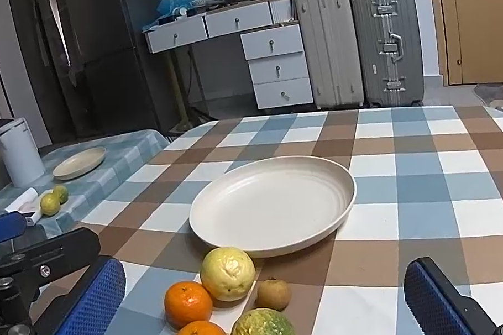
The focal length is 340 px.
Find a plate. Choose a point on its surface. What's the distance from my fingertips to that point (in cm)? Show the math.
Where the fingertips would meet: pixel (266, 260), depth: about 12.9 cm
Plate: pixel (271, 207), depth: about 41.9 cm
Ahead = object depth - fingertip depth = 41.9 - 12.9 = 29.0 cm
Right of the fingertips: about 0.9 cm
Down from the fingertips: about 1.4 cm
Distance = sqrt(ahead^2 + right^2 + down^2) = sqrt(29.0^2 + 0.9^2 + 1.4^2) = 29.0 cm
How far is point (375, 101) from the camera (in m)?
1.896
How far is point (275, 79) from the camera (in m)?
2.006
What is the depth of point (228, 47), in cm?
242.0
